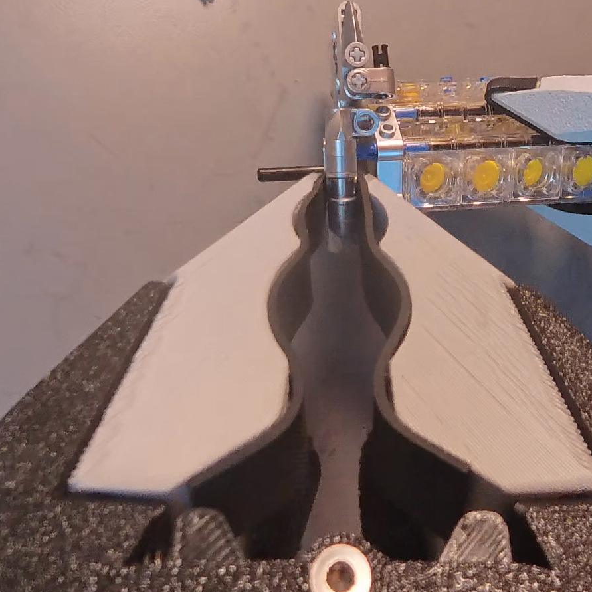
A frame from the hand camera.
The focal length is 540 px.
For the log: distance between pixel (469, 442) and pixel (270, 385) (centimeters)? 2.8 cm
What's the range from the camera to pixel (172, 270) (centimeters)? 17.8 cm
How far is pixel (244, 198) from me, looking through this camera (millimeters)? 187 mm
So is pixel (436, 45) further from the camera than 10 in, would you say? no
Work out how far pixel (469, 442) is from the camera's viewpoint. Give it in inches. 2.8 in
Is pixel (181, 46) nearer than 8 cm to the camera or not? no
